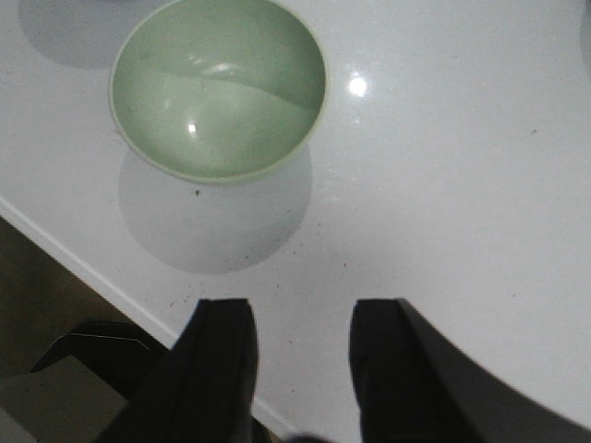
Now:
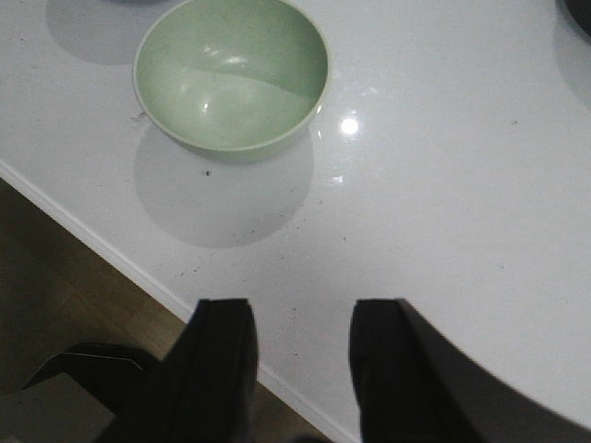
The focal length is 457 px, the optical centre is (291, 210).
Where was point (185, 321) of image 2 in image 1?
hidden
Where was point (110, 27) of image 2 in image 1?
[88, 24]
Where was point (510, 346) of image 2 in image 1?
[520, 381]
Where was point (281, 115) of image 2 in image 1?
[276, 125]
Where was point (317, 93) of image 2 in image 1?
[316, 105]
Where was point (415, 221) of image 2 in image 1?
[421, 244]
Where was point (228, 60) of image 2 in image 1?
[216, 67]
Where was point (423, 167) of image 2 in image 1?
[431, 181]
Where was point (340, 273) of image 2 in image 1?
[340, 302]
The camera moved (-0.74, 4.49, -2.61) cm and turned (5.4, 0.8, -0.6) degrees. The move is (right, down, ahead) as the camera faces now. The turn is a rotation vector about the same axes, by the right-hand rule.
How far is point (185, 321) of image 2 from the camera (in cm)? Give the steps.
Match in image 1: hidden, so can't triangulate
Estimated depth ~ 30.9 cm
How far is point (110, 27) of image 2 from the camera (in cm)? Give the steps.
Match in image 1: (88, 24)
Lens distortion: small
Without the rotation = (88, 24) rotated by (-5.4, -0.8, 0.6) degrees = (89, 69)
Shift in y = 69 - 27 = 42 px
Pixels from centre = 69 - 210 = -141 px
Depth = (focal length * move down - pixels from centre * move ahead) / shift = (457 * 4.49 - (-141) * (-2.61)) / 42 = (2051.93 - 368.01) / 42 = 1683.92 / 42 = 40.1 cm
